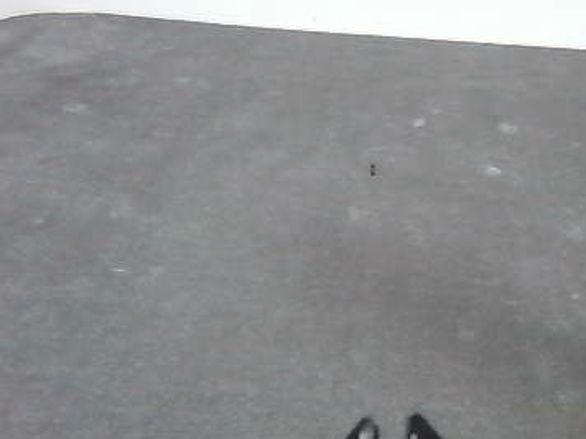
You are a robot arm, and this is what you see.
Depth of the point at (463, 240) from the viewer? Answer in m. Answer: Close to 0.397 m.
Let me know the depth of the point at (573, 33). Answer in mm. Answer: Depth: 681 mm.
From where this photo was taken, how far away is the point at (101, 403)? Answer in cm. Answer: The point at (101, 403) sits about 29.9 cm away.
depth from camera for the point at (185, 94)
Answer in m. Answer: Roughly 0.579 m.
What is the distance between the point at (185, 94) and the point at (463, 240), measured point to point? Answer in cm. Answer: It comes to 27.0 cm.
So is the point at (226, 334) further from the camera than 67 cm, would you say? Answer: no
